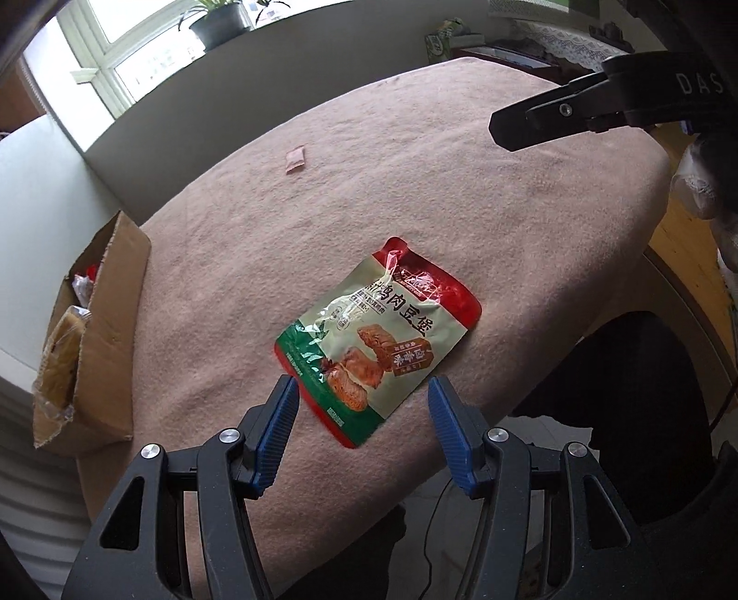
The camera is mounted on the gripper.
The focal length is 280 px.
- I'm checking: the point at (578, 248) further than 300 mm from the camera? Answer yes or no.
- No
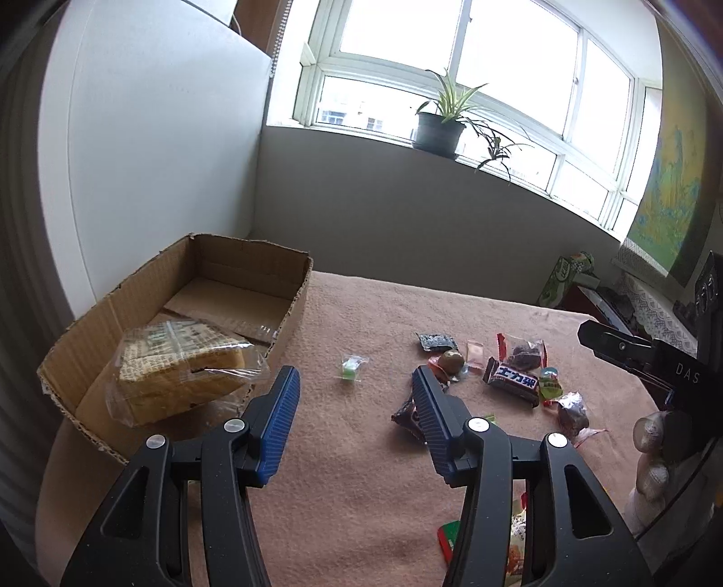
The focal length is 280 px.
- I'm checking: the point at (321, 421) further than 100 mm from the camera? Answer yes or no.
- Yes
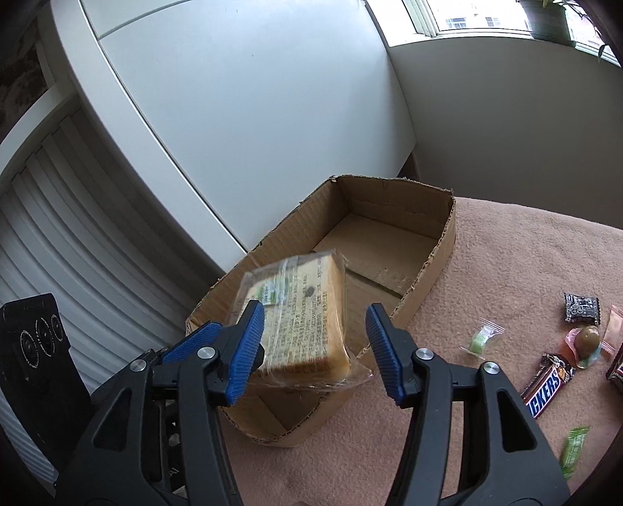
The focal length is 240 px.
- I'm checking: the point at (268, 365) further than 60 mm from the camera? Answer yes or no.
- Yes
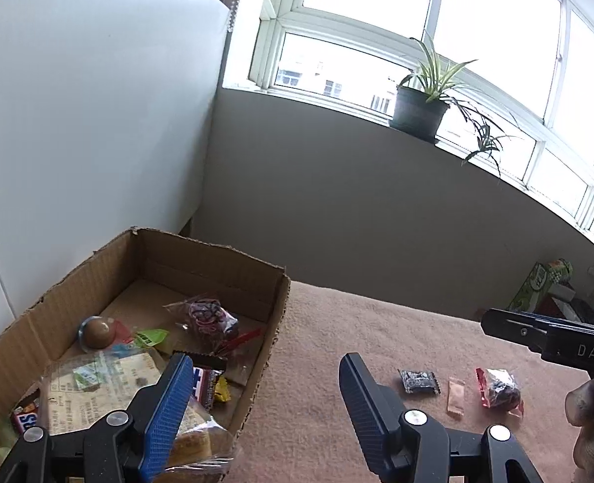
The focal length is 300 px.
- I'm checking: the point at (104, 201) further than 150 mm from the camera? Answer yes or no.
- Yes
